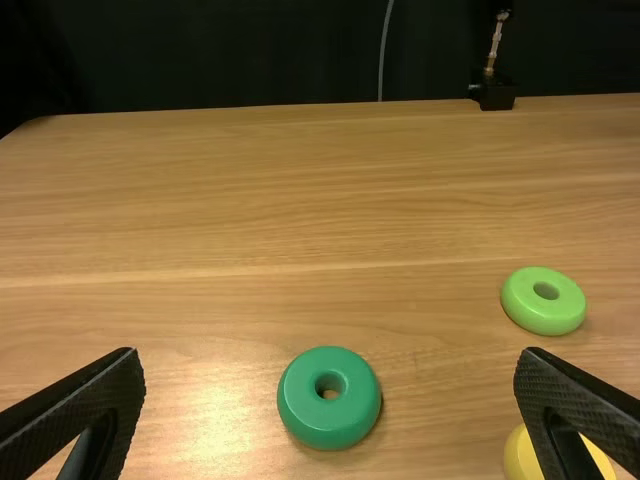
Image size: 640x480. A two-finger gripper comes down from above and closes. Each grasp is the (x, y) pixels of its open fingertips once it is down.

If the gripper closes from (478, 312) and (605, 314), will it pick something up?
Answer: Yes

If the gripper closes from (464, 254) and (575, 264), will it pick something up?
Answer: No

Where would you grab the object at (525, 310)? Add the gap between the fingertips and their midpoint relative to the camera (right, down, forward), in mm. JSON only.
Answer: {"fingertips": [[487, 283], [597, 333]], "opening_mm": 75, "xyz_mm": [151, 48, 272]}

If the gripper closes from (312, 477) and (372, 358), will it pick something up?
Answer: Yes

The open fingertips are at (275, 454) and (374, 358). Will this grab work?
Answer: Yes

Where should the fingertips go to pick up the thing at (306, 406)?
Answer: [[260, 404], [396, 401]]

